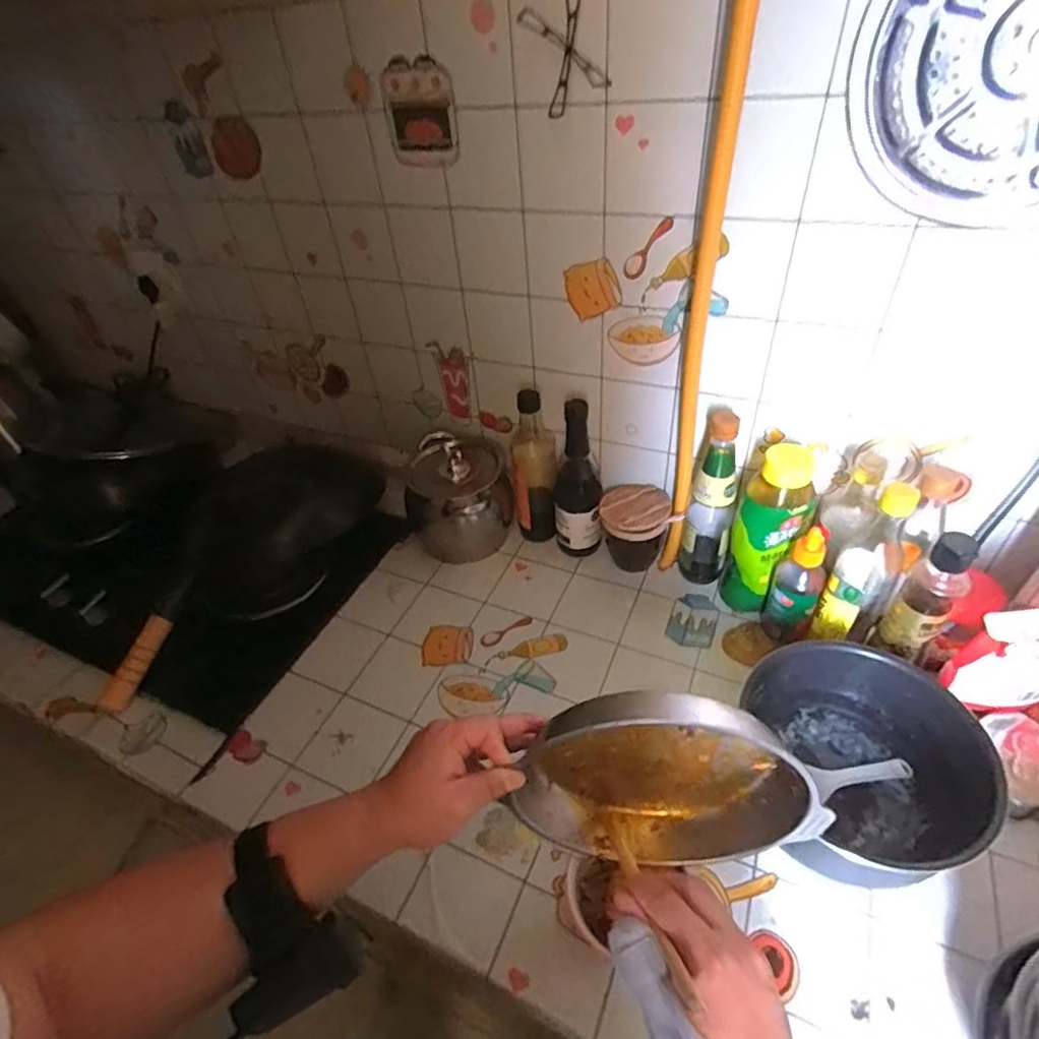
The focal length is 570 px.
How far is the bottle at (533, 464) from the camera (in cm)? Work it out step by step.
Edges: (526, 387), (542, 542)
Real size ~ 23.0 cm
Apparent size = sqrt((542 - 526)**2 + (542 - 387)**2) = 156 px
Distance from the camera = focal length * real size / apparent size = 570 * 23.0 / 156 = 84.0 cm
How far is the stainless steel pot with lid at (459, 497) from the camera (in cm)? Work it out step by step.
Edges: (448, 431), (448, 564)
Real size ~ 20.2 cm
Apparent size = 564 - 431 = 133 px
Distance from the camera = focal length * real size / apparent size = 570 * 20.2 / 133 = 86.6 cm
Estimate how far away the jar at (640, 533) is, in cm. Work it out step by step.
Edges: (636, 484), (636, 572)
Real size ~ 12.9 cm
Apparent size = 572 - 484 = 88 px
Distance from the camera = focal length * real size / apparent size = 570 * 12.9 / 88 = 83.6 cm
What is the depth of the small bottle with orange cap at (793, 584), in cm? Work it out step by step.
Edges: (820, 525), (773, 640)
Real size ~ 15.0 cm
Apparent size = sqrt((820 - 773)**2 + (640 - 525)**2) = 124 px
Distance from the camera = focal length * real size / apparent size = 570 * 15.0 / 124 = 69.0 cm
